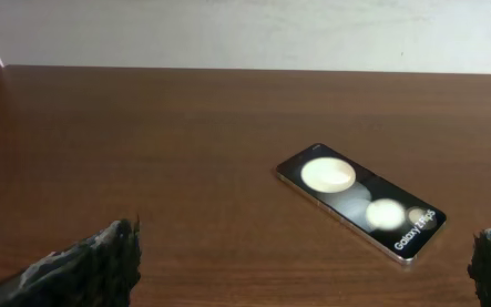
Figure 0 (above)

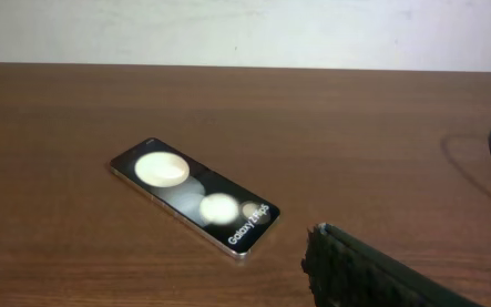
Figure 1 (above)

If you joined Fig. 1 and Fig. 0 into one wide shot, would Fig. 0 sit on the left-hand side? yes
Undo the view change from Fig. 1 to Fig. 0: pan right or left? right
